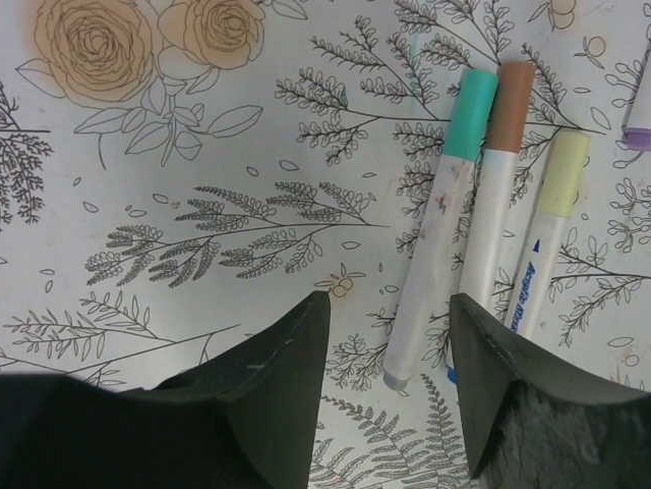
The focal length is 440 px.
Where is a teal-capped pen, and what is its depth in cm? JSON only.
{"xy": [430, 265], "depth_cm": 16.8}
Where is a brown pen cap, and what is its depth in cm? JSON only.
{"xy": [506, 131], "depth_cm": 15.5}
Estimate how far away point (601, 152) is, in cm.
16.9
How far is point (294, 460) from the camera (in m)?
0.10
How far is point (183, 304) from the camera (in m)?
0.17
